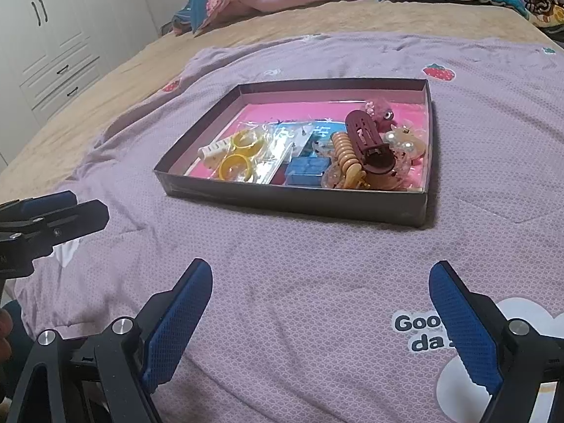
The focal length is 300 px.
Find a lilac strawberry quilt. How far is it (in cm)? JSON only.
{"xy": [321, 378], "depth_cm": 17.1}
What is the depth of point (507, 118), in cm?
33.3
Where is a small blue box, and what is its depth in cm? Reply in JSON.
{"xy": [305, 170], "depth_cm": 28.9}
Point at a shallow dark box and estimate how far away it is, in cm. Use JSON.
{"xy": [400, 208], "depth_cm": 24.2}
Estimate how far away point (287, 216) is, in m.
0.281
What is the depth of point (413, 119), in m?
0.370
